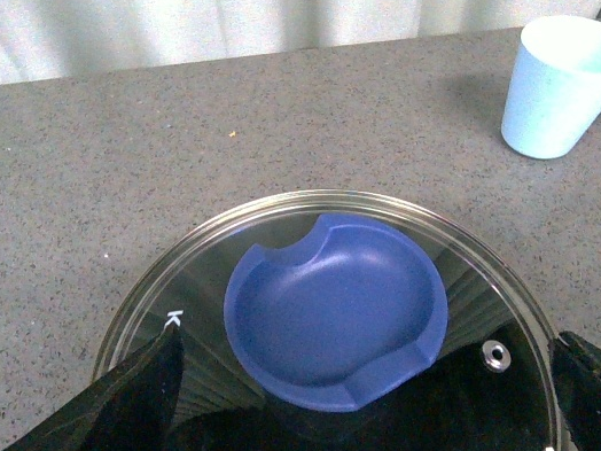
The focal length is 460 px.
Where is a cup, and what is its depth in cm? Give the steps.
Position in the image: (548, 105)
Edges: (554, 157), (585, 18)
Span in the image = √((585 − 554)² + (157 − 18)²) = 142 px
Physical span ≈ 10.5 cm
Distance = focal length × physical span ÷ span in the image = 460 × 10.5 ÷ 142 = 34.0 cm
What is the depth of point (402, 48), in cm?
46.3
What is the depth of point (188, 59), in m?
0.45
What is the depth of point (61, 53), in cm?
42.2
